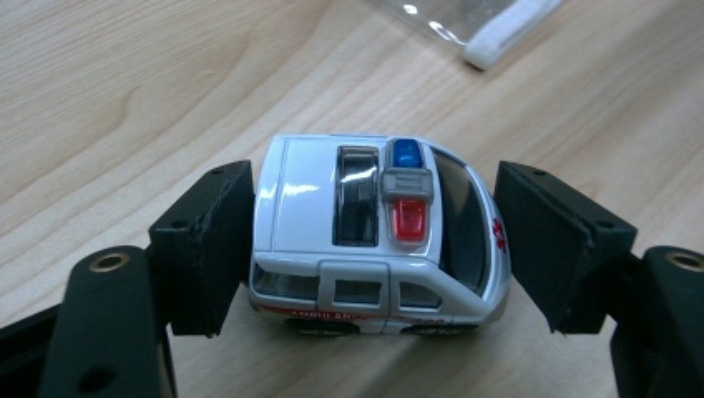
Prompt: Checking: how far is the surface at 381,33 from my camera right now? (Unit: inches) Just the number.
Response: 5.8

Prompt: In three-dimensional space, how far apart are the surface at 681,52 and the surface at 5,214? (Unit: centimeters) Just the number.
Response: 24.9

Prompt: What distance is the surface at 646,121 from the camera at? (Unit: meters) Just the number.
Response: 0.127

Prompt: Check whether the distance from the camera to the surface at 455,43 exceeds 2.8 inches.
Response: yes

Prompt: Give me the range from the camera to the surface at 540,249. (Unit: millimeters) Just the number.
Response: 76

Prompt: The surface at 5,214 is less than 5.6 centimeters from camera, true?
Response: no

